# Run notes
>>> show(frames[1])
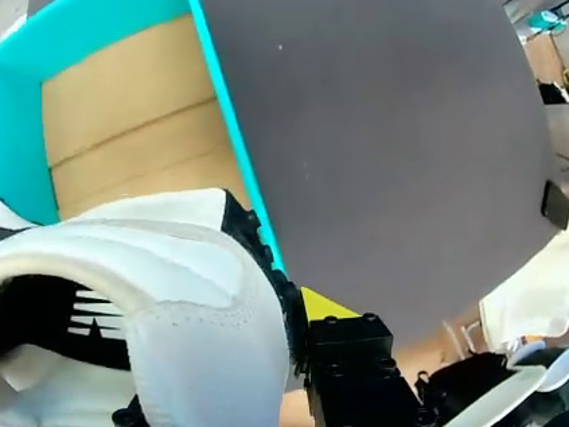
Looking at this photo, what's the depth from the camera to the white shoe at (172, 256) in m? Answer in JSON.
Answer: {"answer_m": 0.071}
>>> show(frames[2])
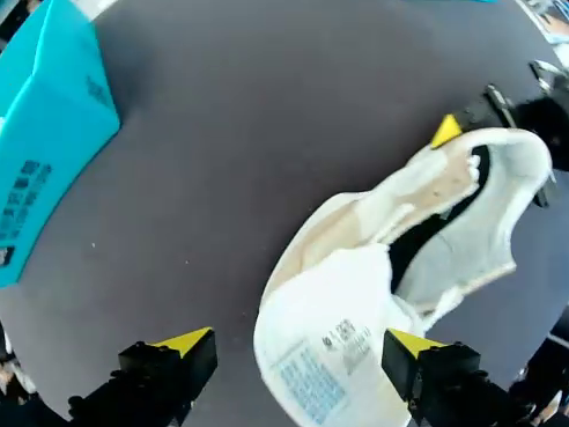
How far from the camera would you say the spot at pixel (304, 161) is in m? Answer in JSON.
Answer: {"answer_m": 0.219}
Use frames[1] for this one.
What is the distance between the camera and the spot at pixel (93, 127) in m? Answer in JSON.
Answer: {"answer_m": 0.312}
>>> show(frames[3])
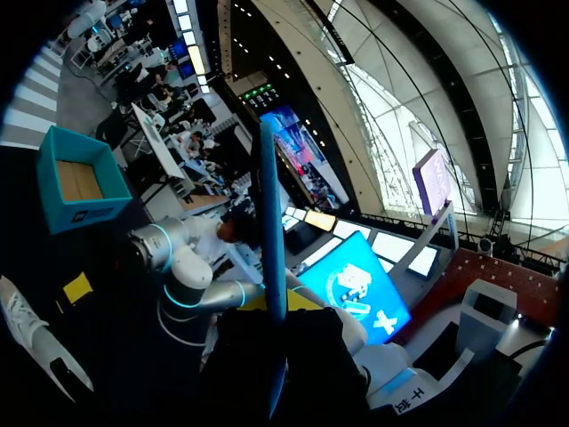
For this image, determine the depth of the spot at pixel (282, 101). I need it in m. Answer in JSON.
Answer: {"answer_m": 5.924}
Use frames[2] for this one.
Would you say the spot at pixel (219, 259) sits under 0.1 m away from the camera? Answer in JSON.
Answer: {"answer": false}
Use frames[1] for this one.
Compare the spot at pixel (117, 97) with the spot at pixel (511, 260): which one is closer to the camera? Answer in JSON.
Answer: {"answer": "spot at pixel (117, 97)"}
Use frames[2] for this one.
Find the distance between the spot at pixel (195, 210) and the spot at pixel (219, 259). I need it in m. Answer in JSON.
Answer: {"answer_m": 0.051}
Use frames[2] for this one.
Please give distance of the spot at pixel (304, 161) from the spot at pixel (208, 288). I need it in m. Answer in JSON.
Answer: {"answer_m": 0.148}
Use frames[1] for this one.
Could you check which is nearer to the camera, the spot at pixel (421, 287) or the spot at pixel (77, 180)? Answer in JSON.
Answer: {"answer": "spot at pixel (77, 180)"}
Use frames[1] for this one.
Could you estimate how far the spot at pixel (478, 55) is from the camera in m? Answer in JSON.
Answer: {"answer_m": 0.368}
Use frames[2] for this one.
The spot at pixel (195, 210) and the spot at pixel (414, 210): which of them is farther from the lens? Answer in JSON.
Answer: {"answer": "spot at pixel (195, 210)"}
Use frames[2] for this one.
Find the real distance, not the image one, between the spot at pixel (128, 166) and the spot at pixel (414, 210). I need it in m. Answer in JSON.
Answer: {"answer_m": 0.264}
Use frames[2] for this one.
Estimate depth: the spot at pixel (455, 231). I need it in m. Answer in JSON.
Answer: {"answer_m": 0.178}
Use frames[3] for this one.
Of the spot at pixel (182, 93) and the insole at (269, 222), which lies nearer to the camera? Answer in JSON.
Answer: {"answer": "insole at (269, 222)"}
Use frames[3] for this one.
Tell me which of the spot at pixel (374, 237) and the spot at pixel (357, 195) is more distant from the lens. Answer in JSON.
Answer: {"answer": "spot at pixel (357, 195)"}
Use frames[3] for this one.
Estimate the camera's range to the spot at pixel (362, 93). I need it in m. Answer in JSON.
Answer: {"answer_m": 4.359}
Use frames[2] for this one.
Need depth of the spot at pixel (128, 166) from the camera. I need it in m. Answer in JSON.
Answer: {"answer_m": 0.220}
